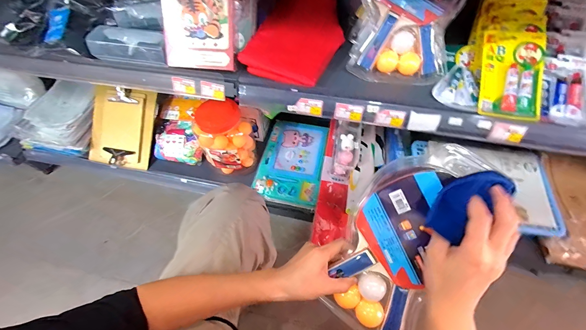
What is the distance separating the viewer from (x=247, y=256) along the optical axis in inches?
18.62

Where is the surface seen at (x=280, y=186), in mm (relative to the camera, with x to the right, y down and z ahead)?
(-38, 65, 811)

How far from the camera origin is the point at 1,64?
62.4 cm

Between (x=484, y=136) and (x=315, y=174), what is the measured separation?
0.461 metres

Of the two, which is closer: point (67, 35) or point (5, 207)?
point (67, 35)

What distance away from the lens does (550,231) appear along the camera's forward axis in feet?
2.206

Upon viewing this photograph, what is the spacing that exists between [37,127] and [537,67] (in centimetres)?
137.5

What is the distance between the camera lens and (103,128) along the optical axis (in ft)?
3.036

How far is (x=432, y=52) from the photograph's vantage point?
48.9 cm

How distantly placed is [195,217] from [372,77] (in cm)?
43.4

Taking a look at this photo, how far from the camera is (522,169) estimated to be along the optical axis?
73.3 cm

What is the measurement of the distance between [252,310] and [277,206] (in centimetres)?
30.0

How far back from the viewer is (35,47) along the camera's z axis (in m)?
0.574

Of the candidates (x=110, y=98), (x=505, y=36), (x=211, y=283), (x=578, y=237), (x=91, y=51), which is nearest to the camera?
(x=211, y=283)

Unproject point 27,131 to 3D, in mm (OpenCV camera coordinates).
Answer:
(-908, -116, 904)

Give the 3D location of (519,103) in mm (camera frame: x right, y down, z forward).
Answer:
(398, -108, 463)

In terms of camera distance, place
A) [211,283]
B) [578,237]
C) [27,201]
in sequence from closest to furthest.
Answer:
[211,283] < [578,237] < [27,201]

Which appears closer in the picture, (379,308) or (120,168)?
(379,308)

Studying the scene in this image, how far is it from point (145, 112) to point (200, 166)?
0.827 ft

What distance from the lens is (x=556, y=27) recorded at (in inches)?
19.89

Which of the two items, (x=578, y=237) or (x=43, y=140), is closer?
(x=578, y=237)

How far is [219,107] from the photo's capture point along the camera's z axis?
2.308 ft

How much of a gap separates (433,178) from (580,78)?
38.1 cm
